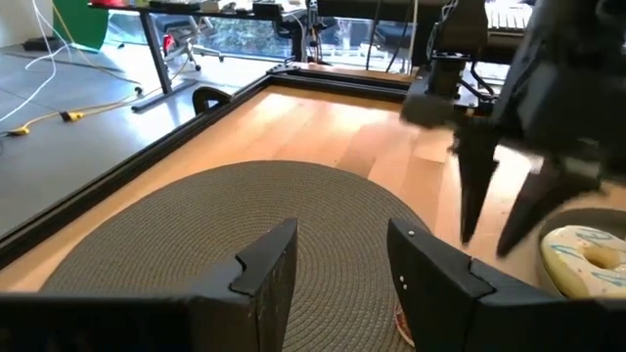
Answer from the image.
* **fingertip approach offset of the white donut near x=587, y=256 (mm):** 143
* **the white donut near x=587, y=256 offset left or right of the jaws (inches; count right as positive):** 9.1
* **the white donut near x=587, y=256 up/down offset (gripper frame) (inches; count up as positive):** -4.1
